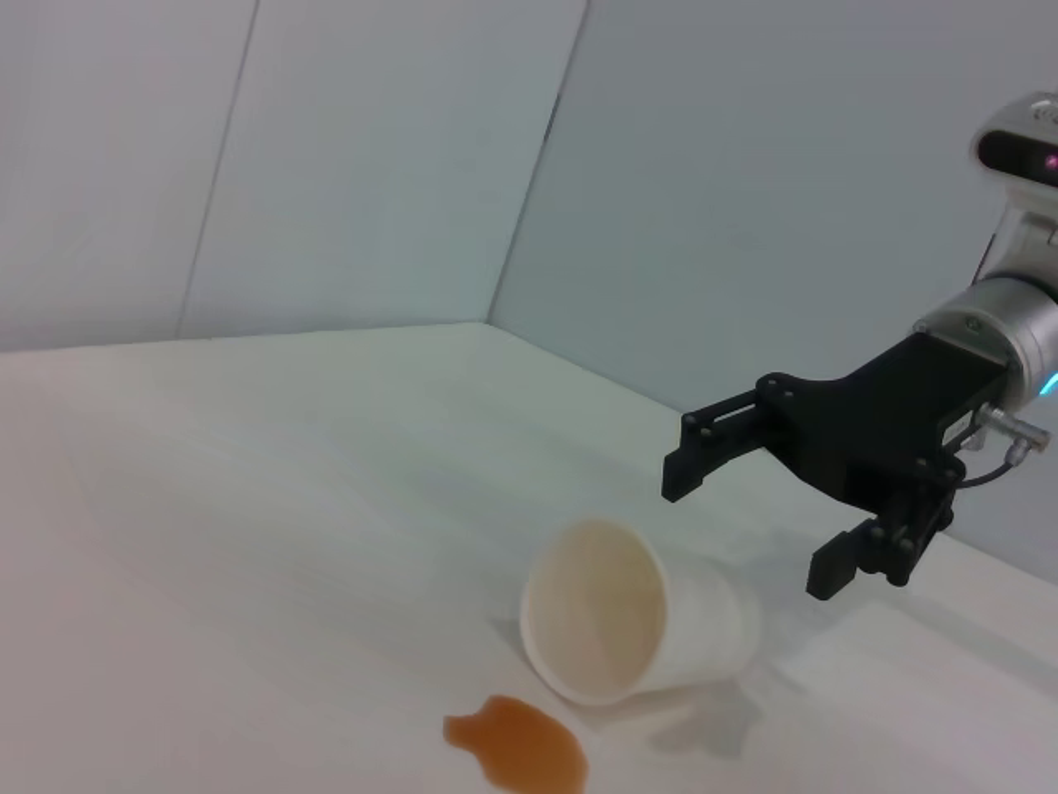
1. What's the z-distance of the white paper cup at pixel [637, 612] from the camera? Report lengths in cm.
The distance from the camera to the white paper cup at pixel [637, 612] is 40.1 cm.
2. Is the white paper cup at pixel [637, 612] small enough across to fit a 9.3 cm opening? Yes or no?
yes
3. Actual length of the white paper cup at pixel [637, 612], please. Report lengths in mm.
From one end to the other, the white paper cup at pixel [637, 612] is roughly 103 mm.
